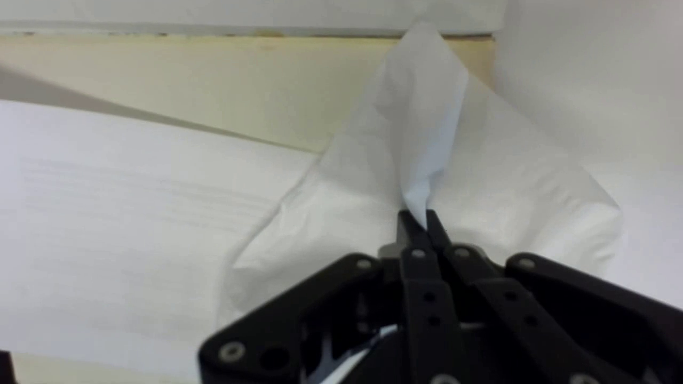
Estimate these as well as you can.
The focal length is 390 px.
Could you tell me how far apart the cream paper located at x=224, y=79 and the flat white sheet located at x=133, y=240 really are?
Answer: roughly 9.4 centimeters
The surface at x=666, y=229 vs the cream paper located at x=224, y=79: is the first one farther from the camera? Write 1 for yes and 0 for no.
Answer: 1
distance from camera to the flat white sheet located at x=133, y=240?
Answer: roughly 19.6 centimeters
